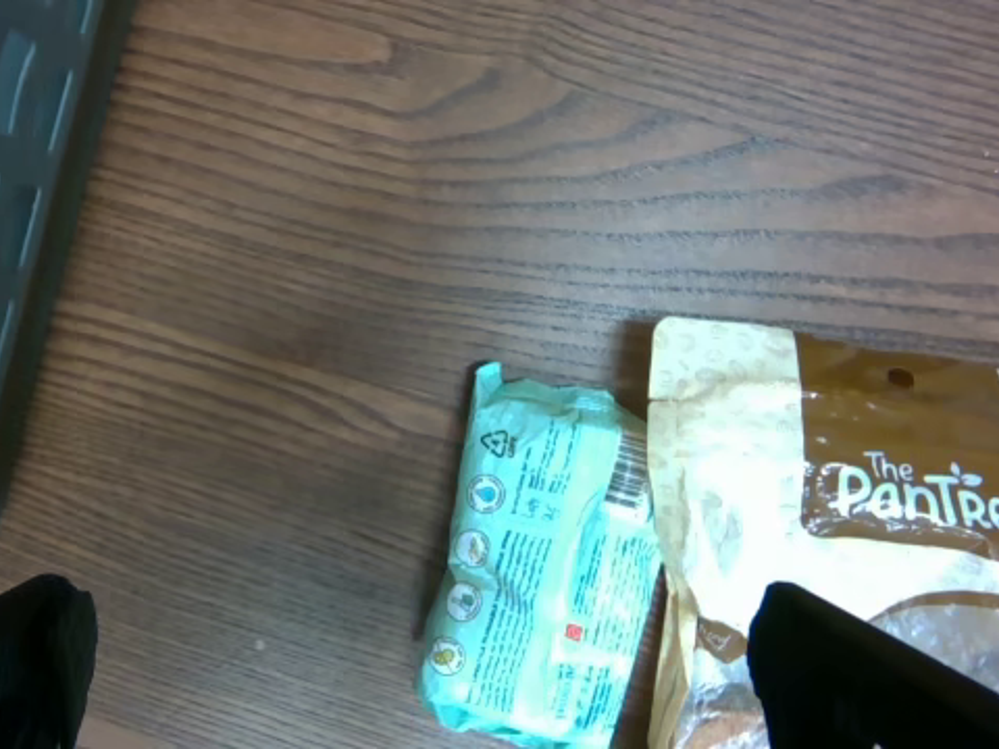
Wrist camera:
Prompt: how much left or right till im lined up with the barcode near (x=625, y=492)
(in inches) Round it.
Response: 3 in to the right.

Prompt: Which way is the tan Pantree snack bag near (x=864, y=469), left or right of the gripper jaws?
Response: Right.

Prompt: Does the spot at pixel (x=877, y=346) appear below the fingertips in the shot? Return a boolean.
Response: False.

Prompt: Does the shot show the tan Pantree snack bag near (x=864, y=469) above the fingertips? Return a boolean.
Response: True.

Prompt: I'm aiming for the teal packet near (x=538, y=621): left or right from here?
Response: Right.

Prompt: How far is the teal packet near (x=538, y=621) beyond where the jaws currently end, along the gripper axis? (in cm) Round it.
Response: 10 cm.

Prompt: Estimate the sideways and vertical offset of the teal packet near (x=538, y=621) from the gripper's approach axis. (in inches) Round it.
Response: 2 in to the right, 4 in down.

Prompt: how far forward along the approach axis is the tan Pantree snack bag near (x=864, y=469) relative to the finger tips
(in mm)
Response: 91 mm.

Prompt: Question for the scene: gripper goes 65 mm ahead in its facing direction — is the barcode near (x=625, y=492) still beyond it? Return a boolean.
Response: True

